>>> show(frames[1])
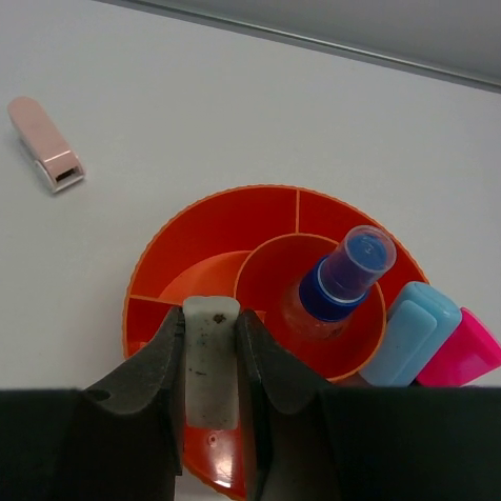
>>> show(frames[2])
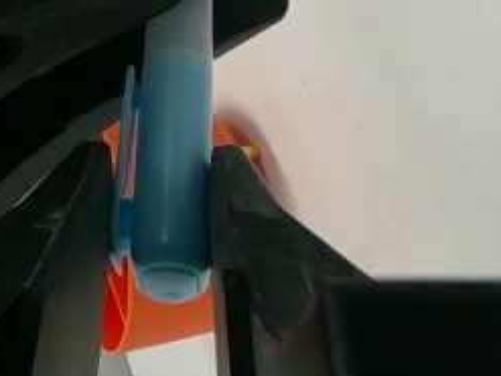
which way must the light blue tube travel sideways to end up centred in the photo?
Right
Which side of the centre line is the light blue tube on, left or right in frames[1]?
Right
